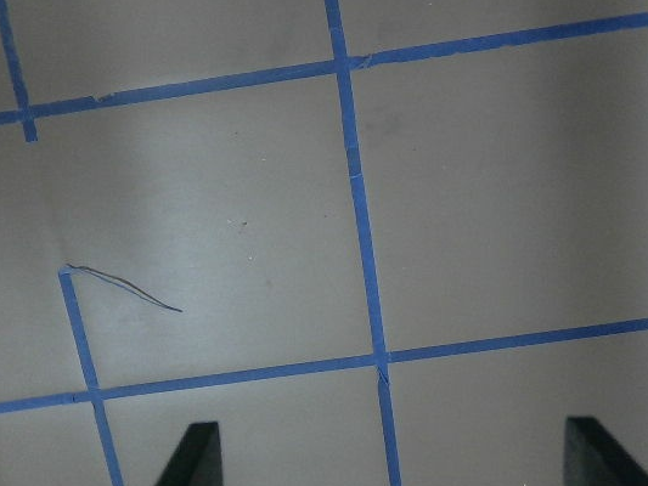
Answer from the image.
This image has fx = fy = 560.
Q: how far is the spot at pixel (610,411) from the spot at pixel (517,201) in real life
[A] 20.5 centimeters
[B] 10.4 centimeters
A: A
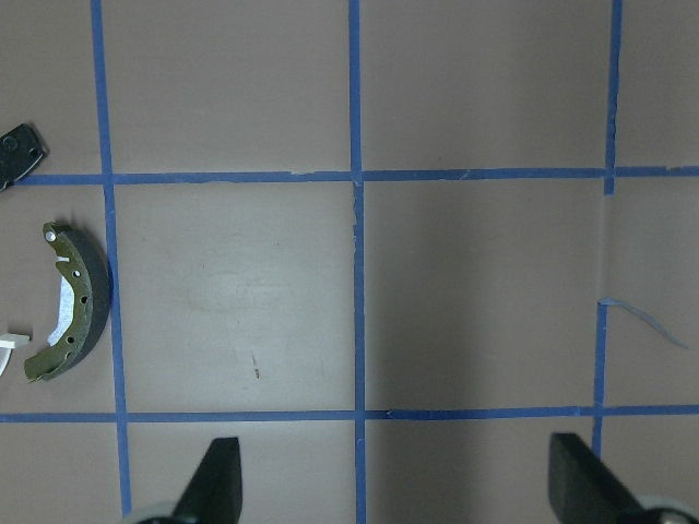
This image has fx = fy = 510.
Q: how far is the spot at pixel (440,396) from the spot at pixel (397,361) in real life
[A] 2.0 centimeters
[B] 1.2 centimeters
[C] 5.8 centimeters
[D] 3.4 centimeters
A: C
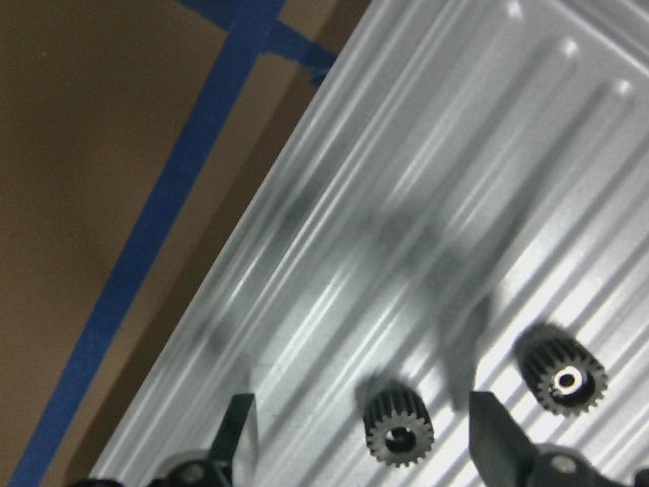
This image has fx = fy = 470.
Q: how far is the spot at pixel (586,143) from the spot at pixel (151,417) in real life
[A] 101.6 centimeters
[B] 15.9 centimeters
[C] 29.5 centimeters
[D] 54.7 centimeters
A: B
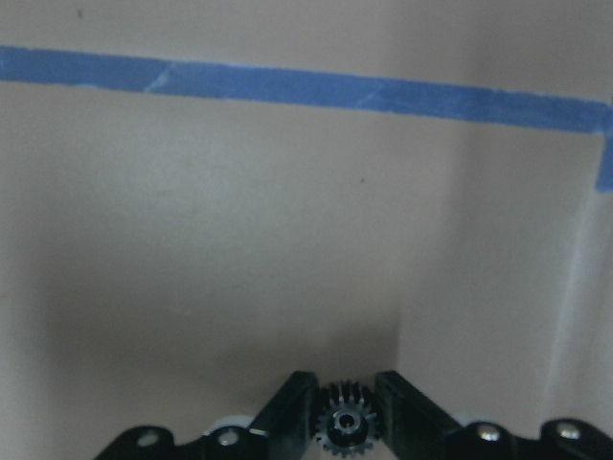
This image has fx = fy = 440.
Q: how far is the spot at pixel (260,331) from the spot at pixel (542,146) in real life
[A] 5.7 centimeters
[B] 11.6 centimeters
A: B
